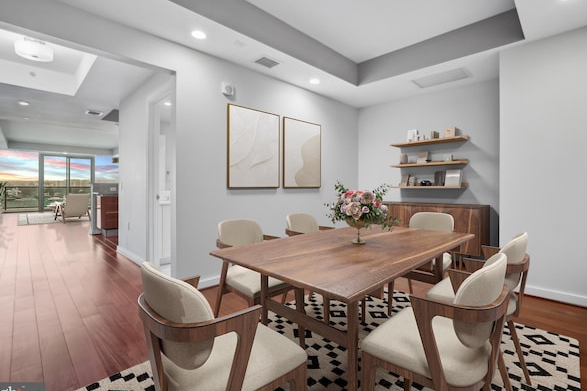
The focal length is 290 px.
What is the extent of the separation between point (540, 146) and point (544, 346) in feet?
6.46

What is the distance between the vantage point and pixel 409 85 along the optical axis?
14.1ft

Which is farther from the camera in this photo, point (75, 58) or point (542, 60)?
point (75, 58)

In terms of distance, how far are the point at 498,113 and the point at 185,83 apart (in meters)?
4.18

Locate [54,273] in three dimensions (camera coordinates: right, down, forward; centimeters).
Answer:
(-308, 100, 373)

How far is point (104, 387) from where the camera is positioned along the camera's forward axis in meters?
1.64

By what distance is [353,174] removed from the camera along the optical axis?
5399 mm

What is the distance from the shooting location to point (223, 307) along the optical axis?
109 inches

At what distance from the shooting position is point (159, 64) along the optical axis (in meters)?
2.88

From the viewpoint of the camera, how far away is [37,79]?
4.47 meters

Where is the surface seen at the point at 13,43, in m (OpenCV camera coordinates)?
(-3.58, -1.95, 3.67)

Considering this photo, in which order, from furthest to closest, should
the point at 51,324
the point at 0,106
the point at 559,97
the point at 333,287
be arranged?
1. the point at 0,106
2. the point at 559,97
3. the point at 51,324
4. the point at 333,287

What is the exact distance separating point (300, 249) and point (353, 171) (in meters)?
3.82

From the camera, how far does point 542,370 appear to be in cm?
177

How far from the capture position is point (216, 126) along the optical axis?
11.0ft

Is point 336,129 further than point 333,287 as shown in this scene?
Yes

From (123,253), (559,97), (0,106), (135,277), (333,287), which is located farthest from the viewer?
(0,106)

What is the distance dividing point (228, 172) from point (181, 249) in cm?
102

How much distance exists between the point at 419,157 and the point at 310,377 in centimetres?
389

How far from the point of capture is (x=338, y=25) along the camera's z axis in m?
3.27

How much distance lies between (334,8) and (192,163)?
2.23 meters

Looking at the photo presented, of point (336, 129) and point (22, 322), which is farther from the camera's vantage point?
point (336, 129)

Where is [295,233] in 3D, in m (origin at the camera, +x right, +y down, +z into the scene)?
(0.02, 0.34, 2.59)
